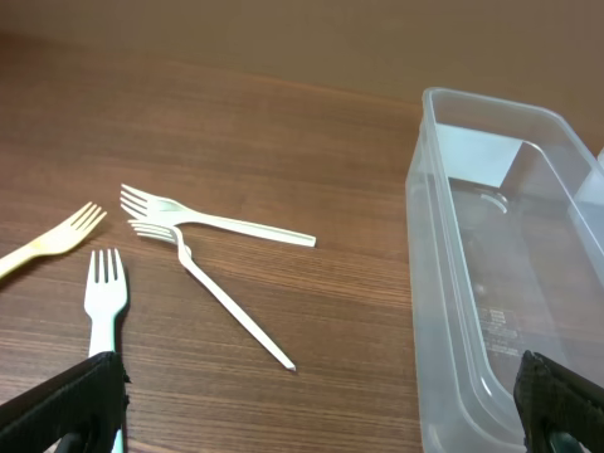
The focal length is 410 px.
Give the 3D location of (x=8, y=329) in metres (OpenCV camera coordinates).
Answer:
(-0.178, 0.062, 0.256)

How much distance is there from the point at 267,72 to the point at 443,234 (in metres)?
0.451

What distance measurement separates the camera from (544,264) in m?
0.352

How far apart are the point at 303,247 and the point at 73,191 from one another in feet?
0.667

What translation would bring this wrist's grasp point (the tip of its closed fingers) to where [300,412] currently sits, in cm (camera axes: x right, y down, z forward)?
(-0.5, 7.3, 14.1)

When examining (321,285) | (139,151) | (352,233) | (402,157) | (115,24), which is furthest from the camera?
(115,24)

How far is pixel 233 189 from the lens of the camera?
0.386 m

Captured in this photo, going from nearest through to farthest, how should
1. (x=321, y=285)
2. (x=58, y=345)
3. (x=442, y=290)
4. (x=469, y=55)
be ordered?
(x=442, y=290)
(x=58, y=345)
(x=321, y=285)
(x=469, y=55)

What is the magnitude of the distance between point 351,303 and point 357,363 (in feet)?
0.156

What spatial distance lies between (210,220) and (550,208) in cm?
30.7

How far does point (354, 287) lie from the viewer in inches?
12.27

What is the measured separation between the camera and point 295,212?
37.1 centimetres

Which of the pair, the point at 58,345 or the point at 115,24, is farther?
the point at 115,24

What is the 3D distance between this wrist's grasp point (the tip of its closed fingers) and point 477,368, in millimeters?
97

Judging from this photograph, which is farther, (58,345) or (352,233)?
(352,233)

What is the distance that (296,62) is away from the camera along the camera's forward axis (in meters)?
0.577

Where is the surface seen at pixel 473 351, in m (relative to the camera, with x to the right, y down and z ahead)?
(0.072, 0.052, 0.166)

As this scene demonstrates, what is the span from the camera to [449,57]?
0.541 m

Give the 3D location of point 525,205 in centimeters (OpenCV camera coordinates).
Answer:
(22.6, -2.1, 40.1)

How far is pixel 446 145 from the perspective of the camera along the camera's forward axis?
399 millimetres

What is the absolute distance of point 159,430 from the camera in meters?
0.220

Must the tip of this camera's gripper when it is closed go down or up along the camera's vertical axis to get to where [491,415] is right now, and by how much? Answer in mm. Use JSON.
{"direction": "down", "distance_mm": 39}

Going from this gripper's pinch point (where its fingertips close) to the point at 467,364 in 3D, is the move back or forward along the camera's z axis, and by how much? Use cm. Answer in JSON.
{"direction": "forward", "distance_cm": 7.0}

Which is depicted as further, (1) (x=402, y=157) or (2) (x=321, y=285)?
(1) (x=402, y=157)

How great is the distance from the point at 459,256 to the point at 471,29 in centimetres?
43.4

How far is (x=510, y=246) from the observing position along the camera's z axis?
36.9 cm

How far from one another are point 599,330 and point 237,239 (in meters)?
0.295
